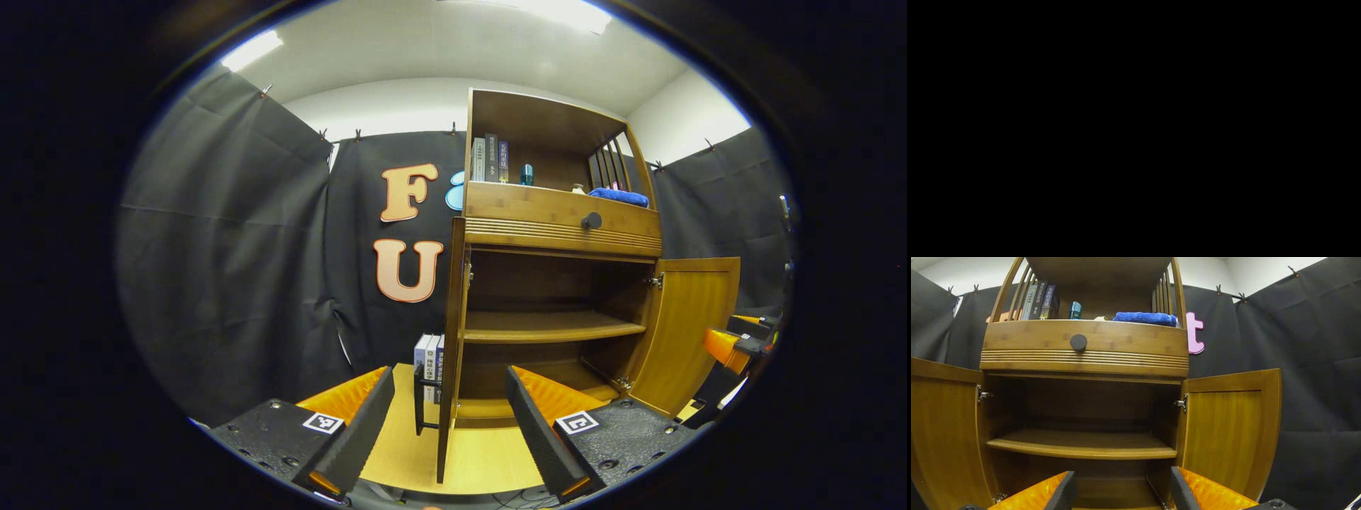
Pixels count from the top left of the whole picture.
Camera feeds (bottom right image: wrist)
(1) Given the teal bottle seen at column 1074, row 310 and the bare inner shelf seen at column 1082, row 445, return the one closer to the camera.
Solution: bare inner shelf
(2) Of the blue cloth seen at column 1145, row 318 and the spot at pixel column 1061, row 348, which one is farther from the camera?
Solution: blue cloth seen at column 1145, row 318
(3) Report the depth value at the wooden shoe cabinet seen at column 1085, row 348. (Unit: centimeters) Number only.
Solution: 46.1
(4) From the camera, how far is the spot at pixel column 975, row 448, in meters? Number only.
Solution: 0.358
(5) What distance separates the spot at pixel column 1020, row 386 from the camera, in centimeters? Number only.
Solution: 69.6
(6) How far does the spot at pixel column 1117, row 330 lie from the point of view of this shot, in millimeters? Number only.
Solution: 504
